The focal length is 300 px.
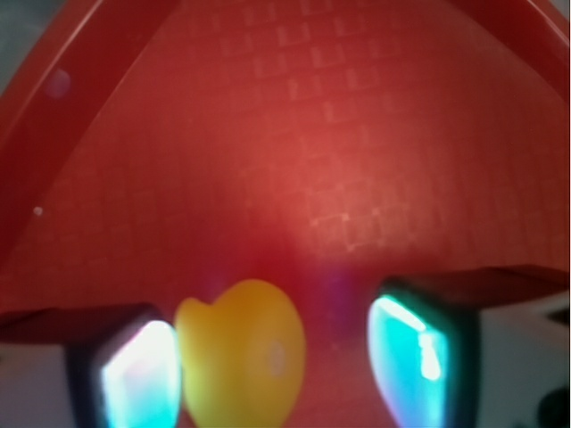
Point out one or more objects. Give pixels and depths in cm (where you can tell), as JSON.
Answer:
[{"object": "yellow duck", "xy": [240, 352]}, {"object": "red tray", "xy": [340, 161], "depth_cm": 10.0}]

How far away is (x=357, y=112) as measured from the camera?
0.100 m

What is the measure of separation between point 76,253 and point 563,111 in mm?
187

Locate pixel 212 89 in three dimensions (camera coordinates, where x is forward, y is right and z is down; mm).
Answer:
(102, -20, -45)

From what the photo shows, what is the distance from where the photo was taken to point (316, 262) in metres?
0.098

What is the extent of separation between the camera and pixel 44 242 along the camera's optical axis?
0.334 feet

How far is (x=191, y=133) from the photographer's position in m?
0.102

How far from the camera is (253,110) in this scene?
0.101 metres

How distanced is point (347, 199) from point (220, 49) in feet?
0.227

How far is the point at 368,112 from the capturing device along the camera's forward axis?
0.100 metres

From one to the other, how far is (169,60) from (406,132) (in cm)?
8.7

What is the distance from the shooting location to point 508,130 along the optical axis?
98 mm

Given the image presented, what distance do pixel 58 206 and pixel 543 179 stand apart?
6.90 inches

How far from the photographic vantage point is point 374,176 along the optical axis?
0.325 feet

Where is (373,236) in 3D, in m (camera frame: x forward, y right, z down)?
(0.098, 0.034, 0.006)
